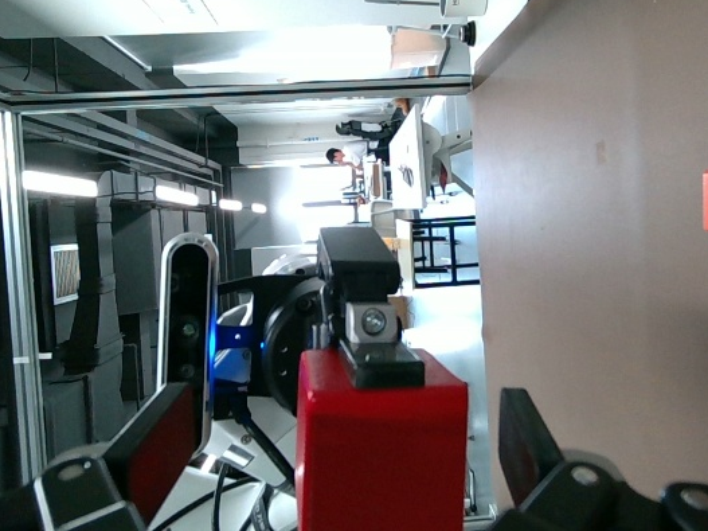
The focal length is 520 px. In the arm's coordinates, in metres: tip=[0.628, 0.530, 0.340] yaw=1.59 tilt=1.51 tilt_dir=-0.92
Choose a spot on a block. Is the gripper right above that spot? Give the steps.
Block: at (382, 465)
Spot straight below the gripper: (350, 399)
Offset right in the image ≈ 0.021 m
Offset up in the image ≈ 0.001 m
Image right, in the arm's axes = (cos(yaw), sin(yaw)) = (cos(1.59), sin(1.59)) = (-0.019, 1.000)
Image up, in the arm's axes = (-sin(yaw), cos(yaw)) = (-1.000, -0.019)
Move = offset right · image right + offset up · image up = 0.021 · (-0.019, 1.000) + 0.001 · (-1.000, -0.019) = (-0.001, 0.021) m
New position = tip + move = (0.628, 0.530) + (-0.001, 0.021) = (0.627, 0.551) m
Length of the move = √((-0.001)² + 0.021²) = 0.021 m
Lined up (within 0.02 m)? 0.021 ≥ 0.02, so no
